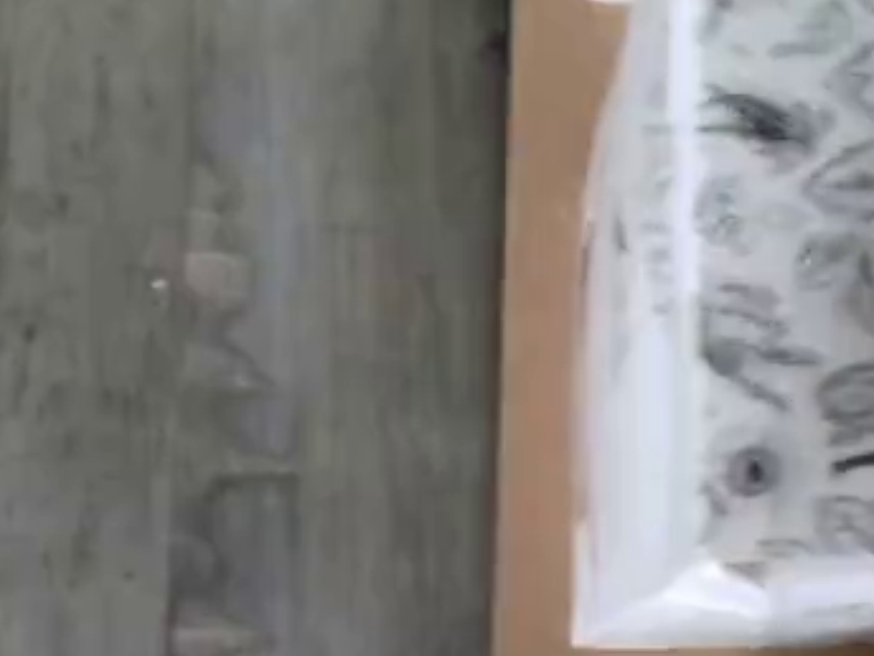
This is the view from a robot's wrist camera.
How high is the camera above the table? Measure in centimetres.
Approximately 38.1 centimetres

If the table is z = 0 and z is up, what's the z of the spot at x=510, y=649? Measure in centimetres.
Approximately 0.0 centimetres

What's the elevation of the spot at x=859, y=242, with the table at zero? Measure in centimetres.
Approximately 18.4 centimetres

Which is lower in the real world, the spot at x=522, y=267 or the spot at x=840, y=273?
The spot at x=522, y=267

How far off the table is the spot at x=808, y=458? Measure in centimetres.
Approximately 18.4 centimetres

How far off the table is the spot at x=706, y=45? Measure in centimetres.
Approximately 18.1 centimetres

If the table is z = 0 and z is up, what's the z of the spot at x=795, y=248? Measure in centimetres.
Approximately 18.3 centimetres

